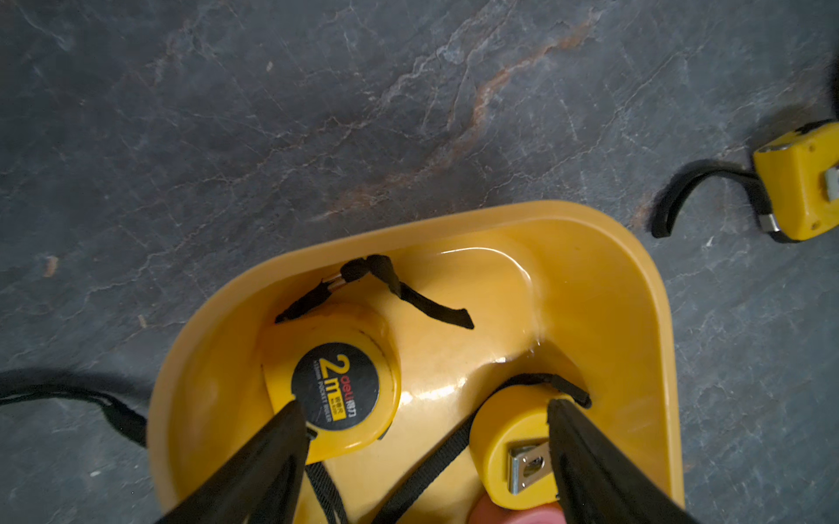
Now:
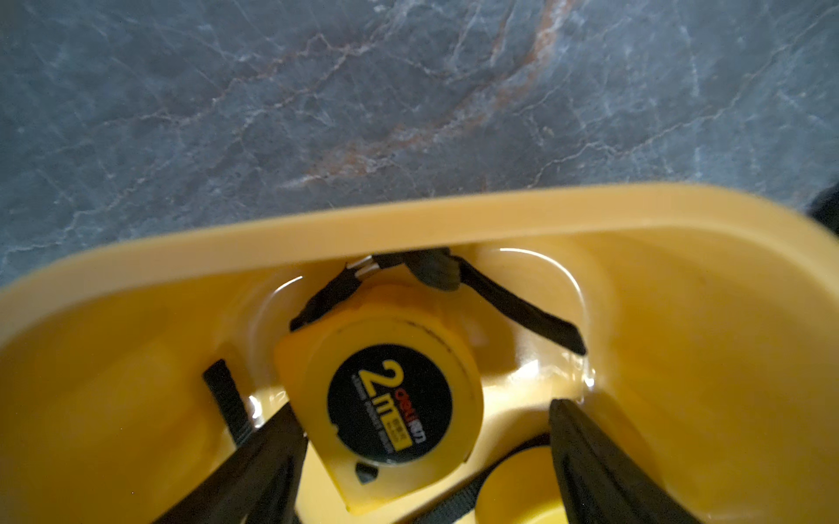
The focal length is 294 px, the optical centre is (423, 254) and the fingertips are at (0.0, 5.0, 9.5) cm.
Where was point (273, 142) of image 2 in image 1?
[302, 190]
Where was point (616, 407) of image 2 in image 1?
[556, 348]
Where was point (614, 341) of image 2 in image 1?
[548, 301]
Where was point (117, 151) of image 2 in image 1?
[184, 206]
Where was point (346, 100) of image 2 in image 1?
[353, 158]
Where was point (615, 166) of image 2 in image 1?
[533, 187]
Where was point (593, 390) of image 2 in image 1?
[539, 339]
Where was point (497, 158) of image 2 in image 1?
[458, 188]
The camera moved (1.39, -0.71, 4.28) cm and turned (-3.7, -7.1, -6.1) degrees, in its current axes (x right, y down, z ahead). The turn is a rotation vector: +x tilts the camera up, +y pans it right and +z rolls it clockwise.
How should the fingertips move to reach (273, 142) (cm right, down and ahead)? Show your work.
Match in image 1: (302, 190)
Lens distortion: small
Corrected for the turn = (302, 190) rotated by (3.7, 7.1, 6.1) degrees = (349, 162)
Shift in x = 349 - 273 = 76 px
Pixels from centre = 349 - 423 = -74 px
Depth = (focal length · move right - pixels from centre · move ahead) / shift = (294 · 1.39 - (-74) · 4.28) / 76 = (408.66 - (-316.72)) / 76 = 725.38 / 76 = 9.5 cm
Right of the camera ≈ -4.9 cm
Down from the camera ≈ -3.4 cm
Offset = (right, down, depth) - fingertips = (-4.9, -3.4, 9.5) - (0.0, 5.0, 9.5) = (-4.9, -8.4, 0.0) cm
Would closing now pinch that exact spot? no
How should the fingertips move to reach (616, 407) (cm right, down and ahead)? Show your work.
Match in image 1: (556, 348)
Lens distortion: small
Corrected for the turn = (556, 348) rotated by (3.7, 7.1, 6.1) degrees = (589, 349)
Shift in y = 349 - 407 = -58 px
Pixels from centre = 349 - 254 = 95 px
Depth = (focal length · move down - pixels from centre · move ahead) / shift = (294 · (-0.71) - 95 · 4.28) / (-58) = (-208.74 - 406.6) / (-58) = -615.34 / (-58) = 10.6 cm
Right of the camera ≈ 7.0 cm
Down from the camera ≈ 5.2 cm
Offset = (right, down, depth) - fingertips = (7.0, 5.2, 10.6) - (0.0, 5.0, 9.5) = (7.0, 0.2, 1.1) cm
Would closing now pinch that exact spot? no
